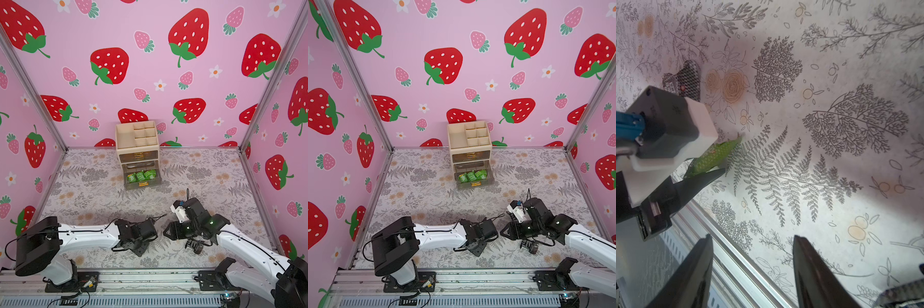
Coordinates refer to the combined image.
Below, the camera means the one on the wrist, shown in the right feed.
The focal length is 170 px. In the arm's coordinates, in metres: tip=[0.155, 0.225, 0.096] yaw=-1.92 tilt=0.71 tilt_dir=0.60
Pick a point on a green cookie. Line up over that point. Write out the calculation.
Green cookie: pixel (718, 155)
Going straight down, the gripper lands at: (806, 199)
Error right in the image ≈ -0.102 m
Error up in the image ≈ 0.037 m
Image right, in the arm's axes = (cos(yaw), sin(yaw)) = (cos(-1.92), sin(-1.92)) = (-0.342, -0.940)
Image up, in the arm's axes = (-sin(yaw), cos(yaw)) = (0.940, -0.342)
Move = error right × image right + error up × image up = -0.102 × (-0.342, -0.940) + 0.037 × (0.940, -0.342) = (0.070, 0.083) m
New position = tip + move = (0.155, 0.225) + (0.070, 0.083) = (0.225, 0.308) m
Length of the move = √(0.070² + 0.083²) = 0.109 m
Lined up to begin with (within 0.02 m)? 0.109 ≥ 0.02, so no
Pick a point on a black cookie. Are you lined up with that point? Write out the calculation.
Black cookie: pixel (683, 79)
Going straight down, the gripper lands at: (806, 199)
Error right in the image ≈ -0.184 m
Error up in the image ≈ 0.138 m
Image right, in the arm's axes = (cos(yaw), sin(yaw)) = (cos(-1.92), sin(-1.92)) = (-0.342, -0.940)
Image up, in the arm's axes = (-sin(yaw), cos(yaw)) = (0.940, -0.342)
Move = error right × image right + error up × image up = -0.184 × (-0.342, -0.940) + 0.138 × (0.940, -0.342) = (0.193, 0.126) m
New position = tip + move = (0.155, 0.225) + (0.193, 0.126) = (0.348, 0.351) m
Length of the move = √(0.193² + 0.126²) = 0.230 m
Lined up (within 0.02 m)? 0.230 ≥ 0.02, so no
